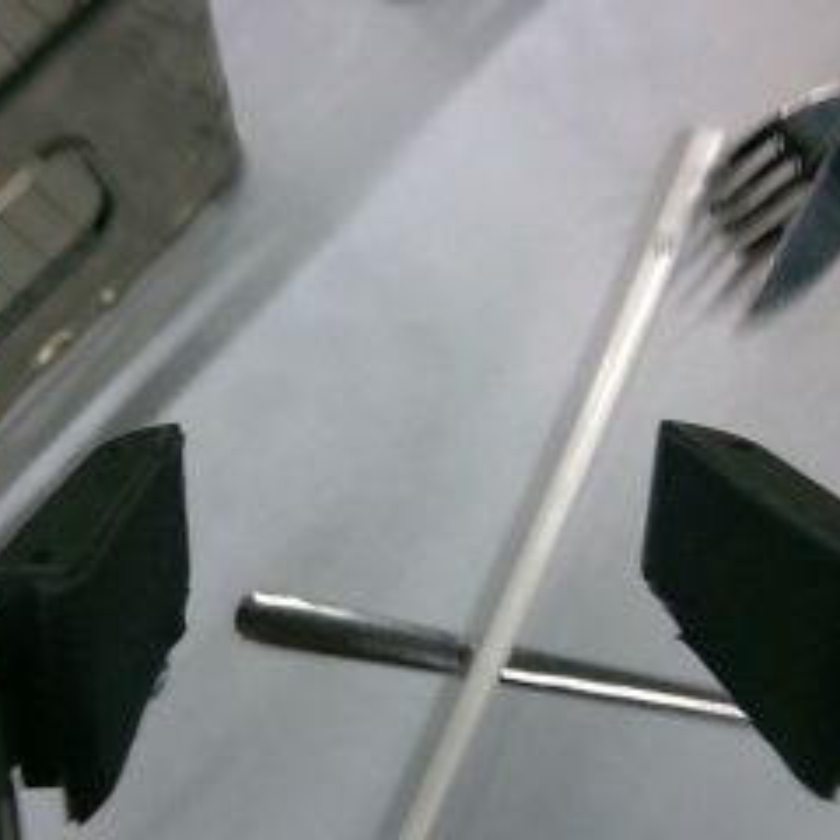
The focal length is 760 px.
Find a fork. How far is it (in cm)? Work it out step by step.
Pixel: (761, 180)
Endpoints: (752, 135), (809, 180)
Apparent size = √((809 − 752)² + (180 − 135)²) = 73 px
True size ≈ 1.7 cm
Distance = focal length × true size / apparent size = 760 × 1.7 / 73 = 17.7 cm
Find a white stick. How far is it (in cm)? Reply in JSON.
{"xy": [649, 271], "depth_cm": 17.4}
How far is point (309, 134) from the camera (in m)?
0.18
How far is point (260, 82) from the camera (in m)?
0.18
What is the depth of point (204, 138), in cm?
14.9
